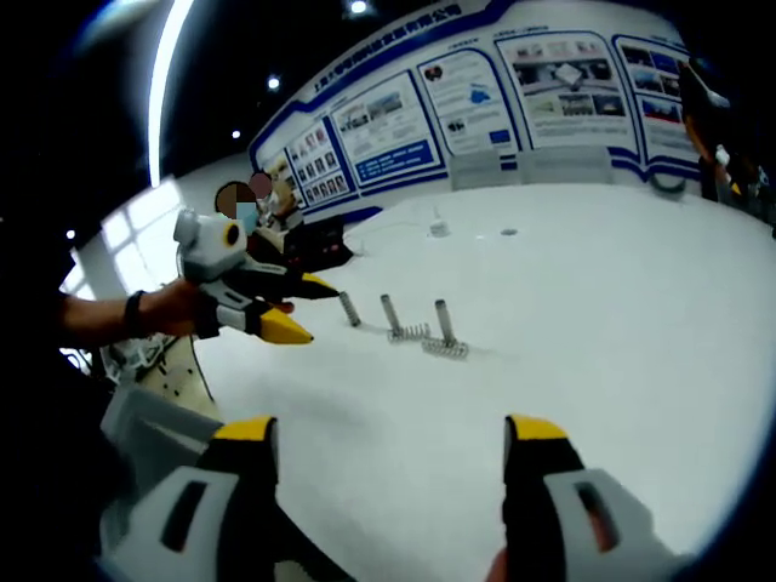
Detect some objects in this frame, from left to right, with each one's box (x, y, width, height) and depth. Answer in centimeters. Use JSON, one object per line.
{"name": "metal rod", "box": [340, 291, 21, 36], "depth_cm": 35.9}
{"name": "metal rod", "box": [381, 295, 22, 41], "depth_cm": 30.8}
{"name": "metal spring", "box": [388, 324, 42, 19], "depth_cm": 32.1}
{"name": "metal spring", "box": [422, 338, 47, 21], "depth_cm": 28.4}
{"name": "metal rod", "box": [435, 299, 21, 47], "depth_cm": 27.7}

